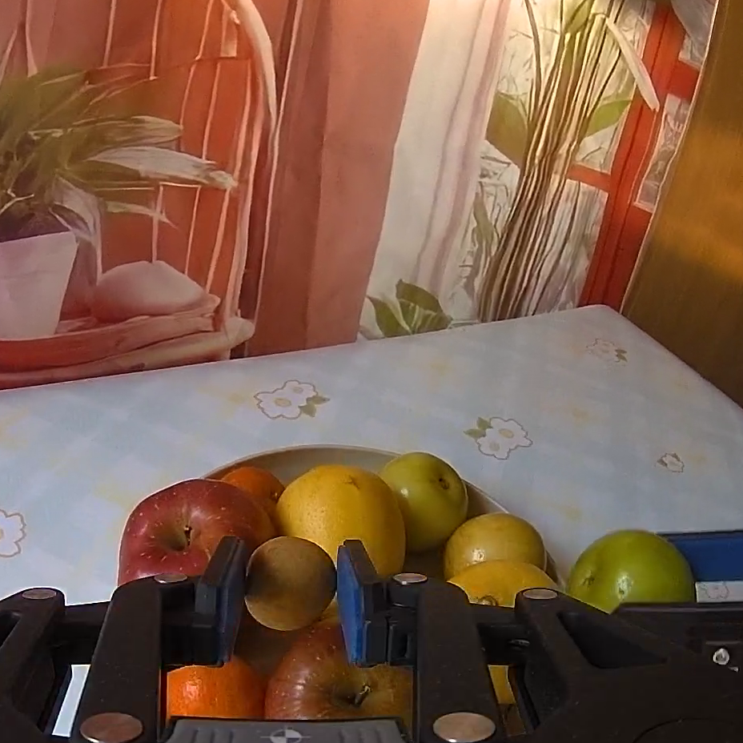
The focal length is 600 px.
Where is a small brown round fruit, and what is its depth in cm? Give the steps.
Pixel: (288, 584)
Endpoints: (285, 631), (296, 538)
Size in the image = √((296 − 285)² + (631 − 538)²) = 94 px
Actual size ≈ 2.6 cm
Depth = focal length × actual size / size in the image = 600 × 2.6 / 94 = 16.6 cm
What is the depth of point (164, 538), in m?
0.211
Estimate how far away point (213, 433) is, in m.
0.346
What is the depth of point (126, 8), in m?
0.312
